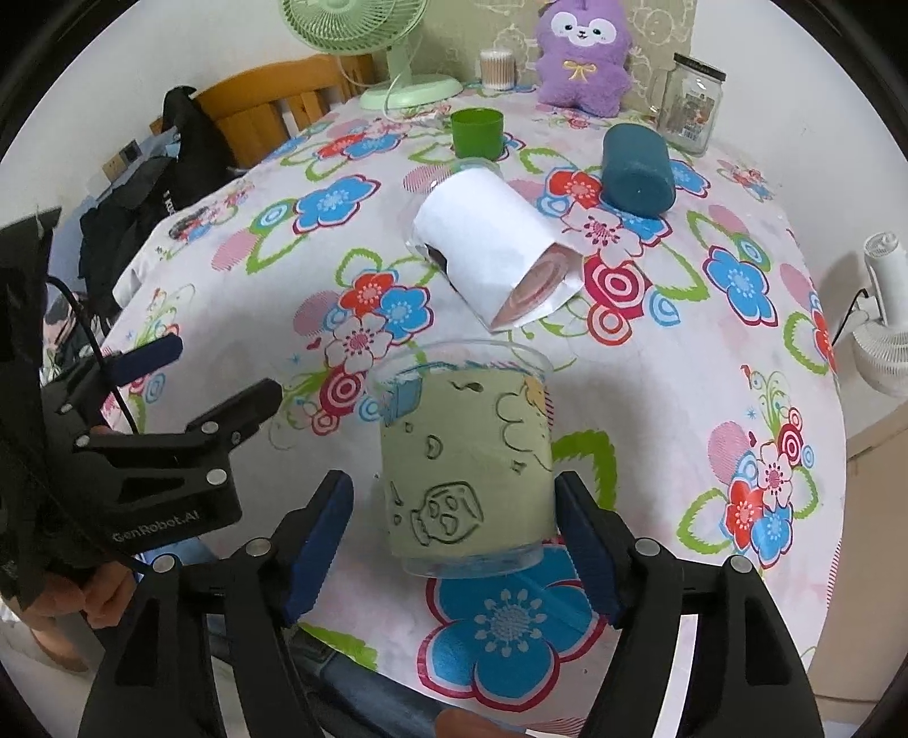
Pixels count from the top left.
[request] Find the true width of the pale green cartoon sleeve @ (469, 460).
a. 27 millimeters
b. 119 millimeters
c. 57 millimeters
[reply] c
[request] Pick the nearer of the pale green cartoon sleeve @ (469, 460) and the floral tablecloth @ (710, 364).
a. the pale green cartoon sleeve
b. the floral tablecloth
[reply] a
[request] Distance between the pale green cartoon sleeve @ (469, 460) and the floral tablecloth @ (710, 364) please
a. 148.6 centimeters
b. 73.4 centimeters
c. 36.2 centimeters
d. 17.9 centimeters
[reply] d
